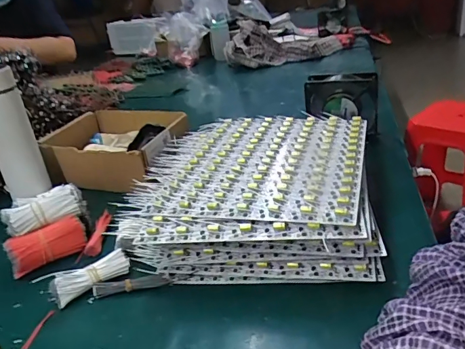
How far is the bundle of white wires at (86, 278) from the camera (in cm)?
49.3
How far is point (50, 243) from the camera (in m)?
0.522
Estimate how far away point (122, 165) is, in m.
0.691
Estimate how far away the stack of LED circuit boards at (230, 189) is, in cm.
58.1
